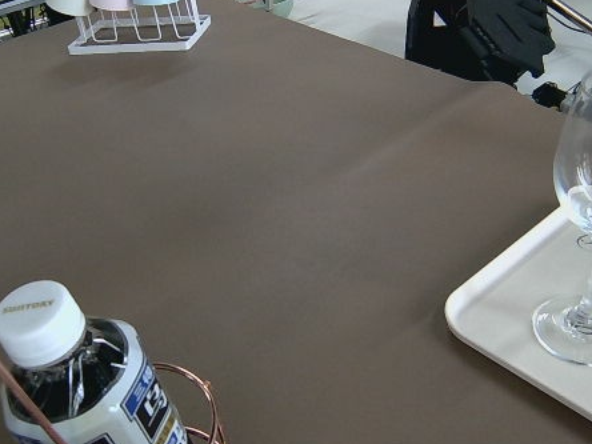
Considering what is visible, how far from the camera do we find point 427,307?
0.501 metres

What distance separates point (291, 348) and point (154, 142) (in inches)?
15.77

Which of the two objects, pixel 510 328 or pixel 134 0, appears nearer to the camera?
pixel 510 328

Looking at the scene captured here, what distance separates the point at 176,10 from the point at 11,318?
0.997 meters

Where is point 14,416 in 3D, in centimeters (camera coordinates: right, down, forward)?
(-11.4, 7.9, 24.5)

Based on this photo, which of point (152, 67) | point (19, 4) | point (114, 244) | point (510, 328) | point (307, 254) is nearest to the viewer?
point (510, 328)

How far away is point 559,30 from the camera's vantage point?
118.1 cm

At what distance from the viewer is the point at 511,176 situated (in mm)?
635

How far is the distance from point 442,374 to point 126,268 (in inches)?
12.08

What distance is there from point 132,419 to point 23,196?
20.89 inches

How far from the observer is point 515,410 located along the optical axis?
16.45 inches

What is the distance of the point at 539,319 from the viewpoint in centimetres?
47.6

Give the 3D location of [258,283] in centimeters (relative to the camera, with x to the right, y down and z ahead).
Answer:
(-3.4, 5.5, 54.6)

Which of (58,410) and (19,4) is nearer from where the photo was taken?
(58,410)

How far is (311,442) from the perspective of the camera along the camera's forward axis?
0.414 meters

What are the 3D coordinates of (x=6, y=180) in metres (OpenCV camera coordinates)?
(-0.354, -0.051, 0.743)

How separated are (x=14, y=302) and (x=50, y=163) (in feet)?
1.885

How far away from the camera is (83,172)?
737 millimetres

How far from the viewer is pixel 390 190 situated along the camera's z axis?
639mm

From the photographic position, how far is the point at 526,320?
1.570ft

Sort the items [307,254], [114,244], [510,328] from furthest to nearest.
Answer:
1. [114,244]
2. [307,254]
3. [510,328]

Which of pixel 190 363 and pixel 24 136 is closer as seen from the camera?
pixel 190 363

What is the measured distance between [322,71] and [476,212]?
39.4cm
